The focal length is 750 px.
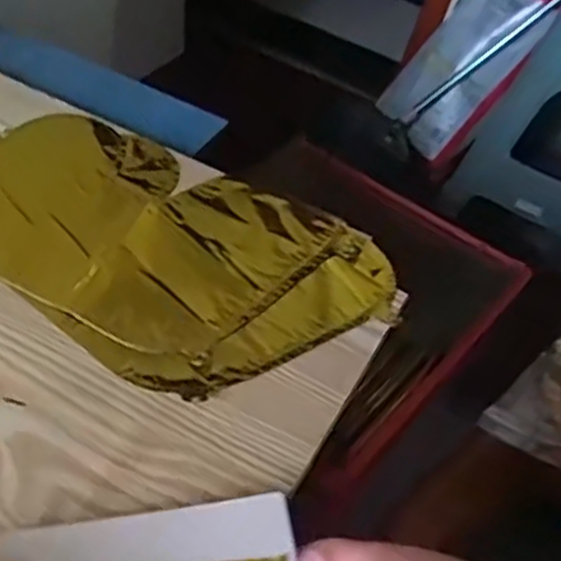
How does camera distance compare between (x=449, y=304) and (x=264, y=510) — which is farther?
(x=449, y=304)

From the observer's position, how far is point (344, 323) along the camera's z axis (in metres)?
0.502

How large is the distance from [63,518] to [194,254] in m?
0.210

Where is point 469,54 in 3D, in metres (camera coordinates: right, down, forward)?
(0.459, -0.562, 2.062)

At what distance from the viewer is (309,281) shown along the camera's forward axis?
1.710ft

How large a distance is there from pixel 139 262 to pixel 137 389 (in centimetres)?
10.6

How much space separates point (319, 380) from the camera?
46.2 cm

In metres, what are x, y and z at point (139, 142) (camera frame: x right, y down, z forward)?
(-0.115, -0.111, 0.607)

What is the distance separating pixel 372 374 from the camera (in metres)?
0.746

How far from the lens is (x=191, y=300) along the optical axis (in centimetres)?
49.0

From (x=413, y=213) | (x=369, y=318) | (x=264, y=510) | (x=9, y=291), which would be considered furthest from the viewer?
(x=413, y=213)

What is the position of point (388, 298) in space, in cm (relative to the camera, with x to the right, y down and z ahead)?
(7.0, 1.4, 52.8)

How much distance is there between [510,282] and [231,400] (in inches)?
27.35

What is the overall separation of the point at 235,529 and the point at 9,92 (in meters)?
0.446

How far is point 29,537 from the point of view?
1.054 feet

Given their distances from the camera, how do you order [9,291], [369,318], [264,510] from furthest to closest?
[369,318] → [9,291] → [264,510]

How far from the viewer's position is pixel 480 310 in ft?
3.544

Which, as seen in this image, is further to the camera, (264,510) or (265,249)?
(265,249)

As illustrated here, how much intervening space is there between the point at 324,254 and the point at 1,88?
0.314 meters

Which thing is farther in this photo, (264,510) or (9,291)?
(9,291)

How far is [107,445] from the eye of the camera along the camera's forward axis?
0.399 metres

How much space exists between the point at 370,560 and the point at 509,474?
1.831 feet

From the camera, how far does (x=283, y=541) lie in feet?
1.106
